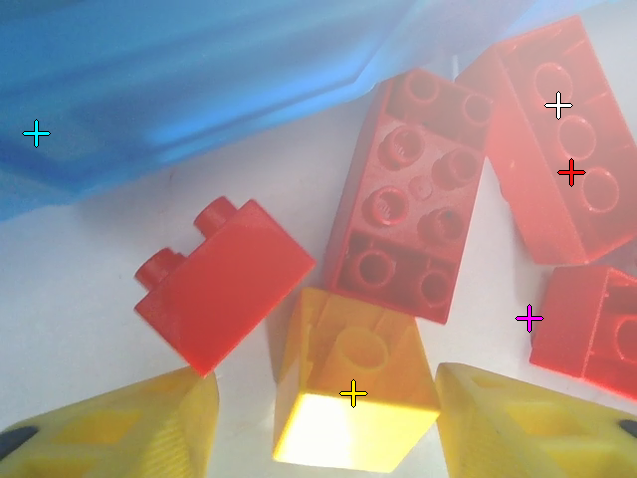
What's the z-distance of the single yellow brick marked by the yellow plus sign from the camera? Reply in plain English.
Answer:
The distance between the lens and the single yellow brick marked by the yellow plus sign is 81 mm.
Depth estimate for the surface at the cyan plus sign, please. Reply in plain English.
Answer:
In camera coordinates, the surface at the cyan plus sign has a depth of 56 mm.
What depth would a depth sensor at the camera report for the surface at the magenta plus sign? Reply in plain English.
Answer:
The distance between the lens and the surface at the magenta plus sign is 124 mm.
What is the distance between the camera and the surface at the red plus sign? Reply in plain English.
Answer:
The scene depth at the surface at the red plus sign is 108 mm.
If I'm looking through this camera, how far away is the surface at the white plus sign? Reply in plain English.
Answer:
The surface at the white plus sign lies at roughly 106 mm from the camera.
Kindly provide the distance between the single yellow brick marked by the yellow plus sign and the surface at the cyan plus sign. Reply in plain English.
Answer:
In the real scene, the single yellow brick marked by the yellow plus sign and the surface at the cyan plus sign are separated by 72 mm, point to point.
